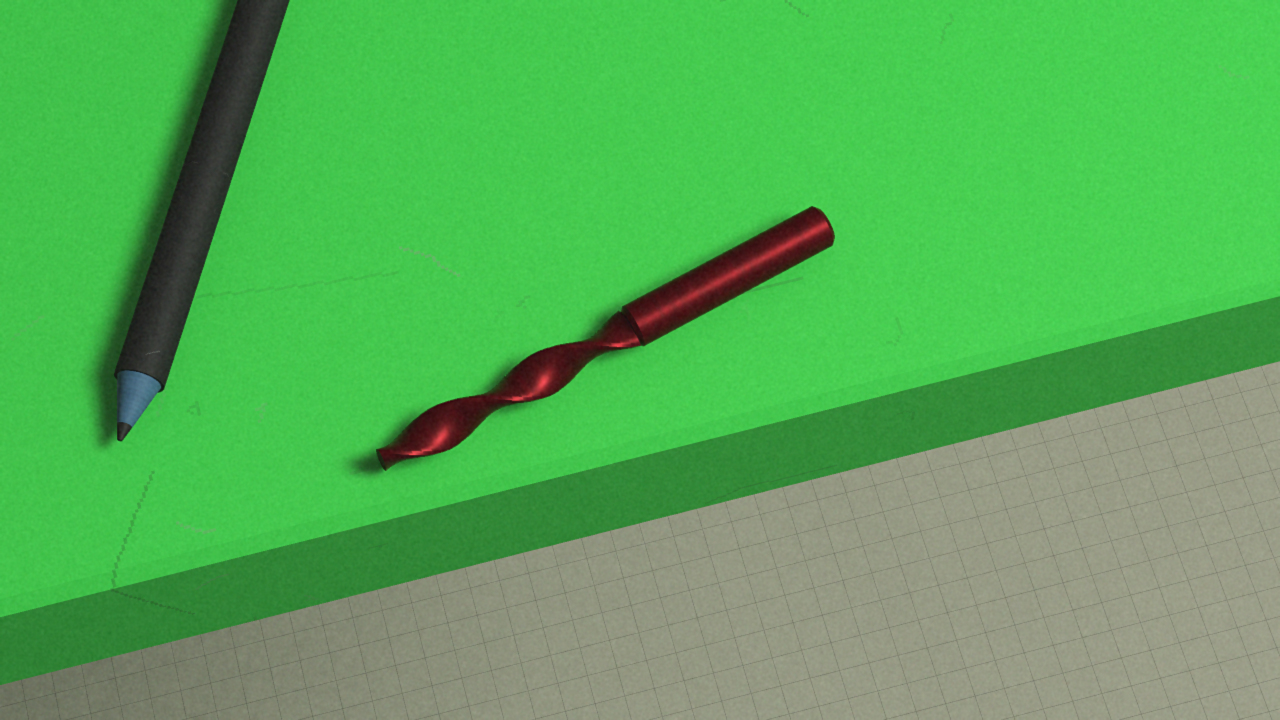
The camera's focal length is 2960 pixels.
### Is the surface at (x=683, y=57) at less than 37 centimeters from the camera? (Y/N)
N.

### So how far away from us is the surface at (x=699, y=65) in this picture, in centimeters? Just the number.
47.6

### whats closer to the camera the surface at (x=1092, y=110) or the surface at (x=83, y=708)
surface at (x=1092, y=110)

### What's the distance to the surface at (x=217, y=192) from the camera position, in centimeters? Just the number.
46.1

